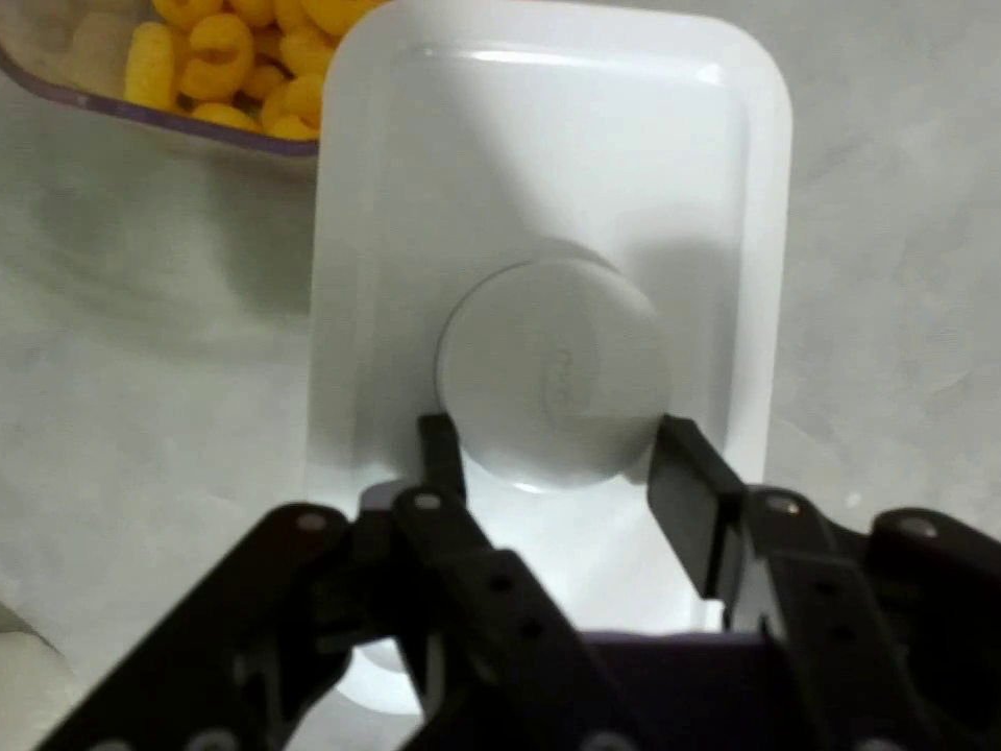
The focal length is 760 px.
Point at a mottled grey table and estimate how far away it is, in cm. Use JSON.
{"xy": [933, 271], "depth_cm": 38.5}
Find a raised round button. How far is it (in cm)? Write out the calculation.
Pixel: (553, 356)
Opposite edges: (436, 377), (667, 369)
Span in the image = sqrt((667 - 436)^2 + (377 - 369)^2) = 231 px
Physical span: about 5.3 cm
Depth = focal length * physical span / span in the image = 760 * 5.3 / 231 = 17.4 cm
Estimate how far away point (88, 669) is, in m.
0.377
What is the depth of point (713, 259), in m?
0.185
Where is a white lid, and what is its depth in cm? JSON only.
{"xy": [581, 146], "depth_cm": 17.8}
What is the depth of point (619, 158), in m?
0.180
